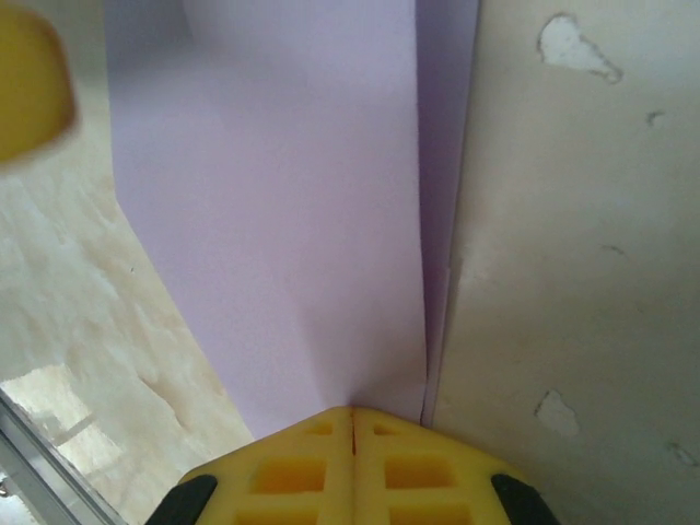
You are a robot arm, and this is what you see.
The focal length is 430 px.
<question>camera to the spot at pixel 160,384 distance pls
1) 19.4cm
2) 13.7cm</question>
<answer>2</answer>
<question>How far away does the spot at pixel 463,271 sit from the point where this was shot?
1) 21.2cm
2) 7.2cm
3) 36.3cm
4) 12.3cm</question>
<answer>2</answer>
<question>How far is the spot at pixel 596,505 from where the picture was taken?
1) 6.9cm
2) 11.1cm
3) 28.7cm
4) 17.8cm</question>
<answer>1</answer>
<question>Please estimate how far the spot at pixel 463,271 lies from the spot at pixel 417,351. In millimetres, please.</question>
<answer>18mm</answer>
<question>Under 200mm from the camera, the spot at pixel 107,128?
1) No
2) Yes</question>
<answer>2</answer>
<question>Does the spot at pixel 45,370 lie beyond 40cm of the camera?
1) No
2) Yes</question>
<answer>1</answer>
